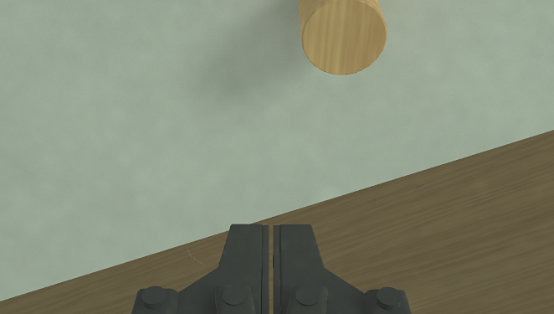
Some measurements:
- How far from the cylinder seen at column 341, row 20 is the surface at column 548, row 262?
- 20.3 centimetres.
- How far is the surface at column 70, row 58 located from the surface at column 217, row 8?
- 6.8 centimetres.
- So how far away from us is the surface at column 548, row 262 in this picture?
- 35.5 centimetres.
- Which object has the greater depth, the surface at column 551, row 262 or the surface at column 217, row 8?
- The surface at column 551, row 262.
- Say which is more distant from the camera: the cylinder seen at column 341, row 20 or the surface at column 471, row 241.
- The surface at column 471, row 241.
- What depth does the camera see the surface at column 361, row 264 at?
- 35.5 centimetres.
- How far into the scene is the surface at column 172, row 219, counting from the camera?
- 33.4 centimetres.
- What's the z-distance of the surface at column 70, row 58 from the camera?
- 27.8 centimetres.
